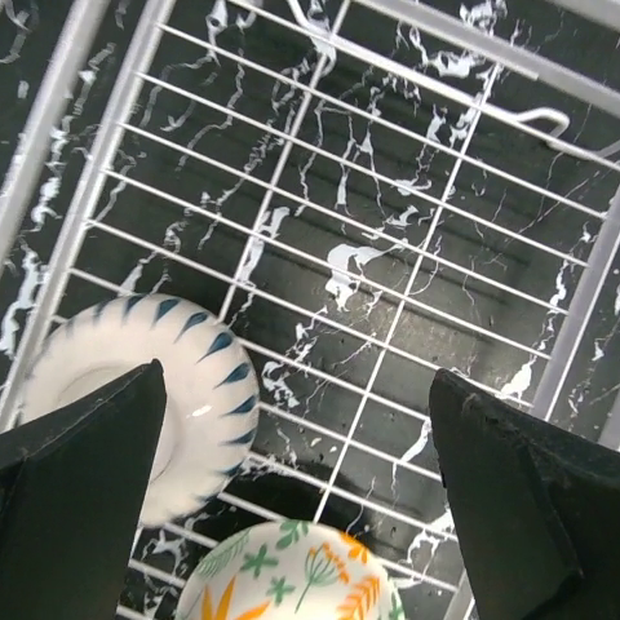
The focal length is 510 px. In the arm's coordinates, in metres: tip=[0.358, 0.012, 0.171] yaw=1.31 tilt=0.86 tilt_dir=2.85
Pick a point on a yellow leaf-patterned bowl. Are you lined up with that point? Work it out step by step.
Yellow leaf-patterned bowl: pixel (288, 568)
Where the gripper would land if it went straight down: (291, 343)
Error right in the picture ≈ -0.002 m
Error up in the picture ≈ -0.102 m
Picture right, in the arm's axes = (cos(yaw), sin(yaw)) = (cos(1.31), sin(1.31)) = (0.258, 0.966)
Picture up, in the arm's axes = (-sin(yaw), cos(yaw)) = (-0.966, 0.258)
Move = error right × picture right + error up × picture up = -0.002 × (0.258, 0.966) + (-0.102) × (-0.966, 0.258) = (0.098, -0.028) m
Goal = tip + move = (0.358, 0.012) + (0.098, -0.028) = (0.456, -0.016) m
Distance to move = √(0.098² + (-0.028)²) = 0.102 m
Lined up (within 0.02 m)? 0.102 ≥ 0.02, so no
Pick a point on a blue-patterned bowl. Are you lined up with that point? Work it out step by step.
Blue-patterned bowl: pixel (119, 335)
Where the gripper would land if it went straight down: (291, 343)
Error right in the picture ≈ -0.077 m
Error up in the picture ≈ 0.008 m
Picture right, in the arm's axes = (cos(yaw), sin(yaw)) = (cos(1.31), sin(1.31)) = (0.258, 0.966)
Picture up, in the arm's axes = (-sin(yaw), cos(yaw)) = (-0.966, 0.258)
Move = error right × picture right + error up × picture up = -0.077 × (0.258, 0.966) + 0.008 × (-0.966, 0.258) = (-0.028, -0.072) m
Goal = tip + move = (0.358, 0.012) + (-0.028, -0.072) = (0.330, -0.060) m
Distance to move = √((-0.028)² + (-0.072)²) = 0.077 m
Lined up (within 0.02 m)? 0.077 ≥ 0.02, so no
